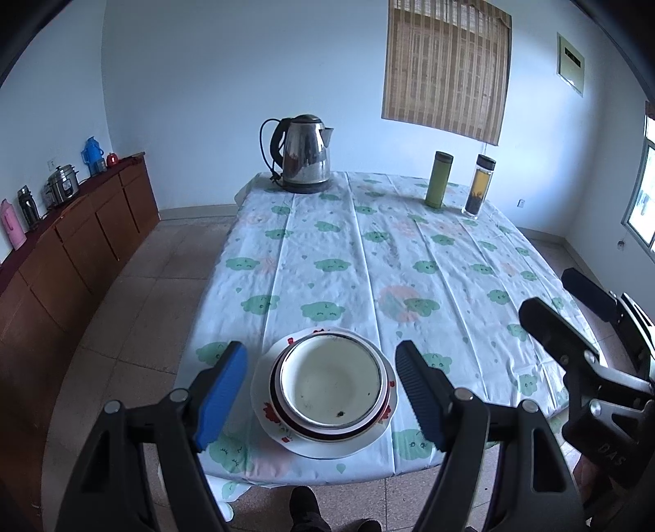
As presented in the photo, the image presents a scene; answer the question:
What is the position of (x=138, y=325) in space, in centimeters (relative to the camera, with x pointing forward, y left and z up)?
(128.7, 117.1, -29.7)

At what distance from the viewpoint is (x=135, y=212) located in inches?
69.88

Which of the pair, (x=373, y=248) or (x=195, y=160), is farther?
(x=195, y=160)

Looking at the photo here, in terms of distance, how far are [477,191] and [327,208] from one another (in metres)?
0.498

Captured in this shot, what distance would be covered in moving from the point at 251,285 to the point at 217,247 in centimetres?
160.8

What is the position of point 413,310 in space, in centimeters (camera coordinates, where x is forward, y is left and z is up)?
(42.4, -16.6, -5.5)

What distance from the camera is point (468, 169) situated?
1.892m

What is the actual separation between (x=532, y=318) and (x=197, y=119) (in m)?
2.351

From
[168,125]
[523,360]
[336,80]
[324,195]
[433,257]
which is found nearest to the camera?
[523,360]

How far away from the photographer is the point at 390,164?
1935 mm

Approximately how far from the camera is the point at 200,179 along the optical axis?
6.579ft

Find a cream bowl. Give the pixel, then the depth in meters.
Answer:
(332, 377), 0.286 meters

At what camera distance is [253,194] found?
0.749 m

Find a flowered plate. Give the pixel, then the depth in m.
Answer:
(374, 433), 0.235 m

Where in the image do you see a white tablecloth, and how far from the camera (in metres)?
(369, 262), 0.517 metres

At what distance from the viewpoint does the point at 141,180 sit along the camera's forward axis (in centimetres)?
177.5

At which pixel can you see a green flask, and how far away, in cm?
[437, 180], 68.4 cm

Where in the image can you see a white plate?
(285, 433)

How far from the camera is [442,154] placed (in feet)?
2.077

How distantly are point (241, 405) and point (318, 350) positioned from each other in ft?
0.444

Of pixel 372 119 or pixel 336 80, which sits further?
pixel 372 119

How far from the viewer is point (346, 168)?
197.4 centimetres
